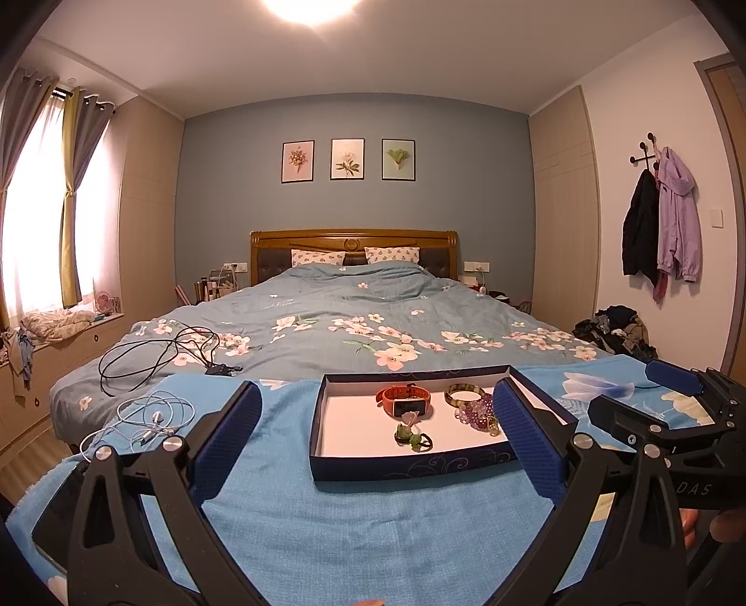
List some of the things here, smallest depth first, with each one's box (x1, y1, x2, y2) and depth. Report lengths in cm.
- white cable: [79, 390, 196, 462]; 25.4 cm
- green flower hair tie: [394, 424, 433, 452]; 28.4 cm
- dark blue shallow box: [310, 365, 576, 481]; 29.9 cm
- red wristwatch: [376, 384, 430, 419]; 34.2 cm
- black cable: [98, 325, 220, 397]; 77.1 cm
- patterned pillow: [291, 249, 345, 268]; 224.8 cm
- patterned pillow: [365, 247, 420, 263]; 225.9 cm
- framed flower picture: [282, 140, 314, 183]; 228.1 cm
- framed flower picture: [331, 139, 365, 180]; 229.2 cm
- framed flower picture: [382, 139, 415, 181]; 231.4 cm

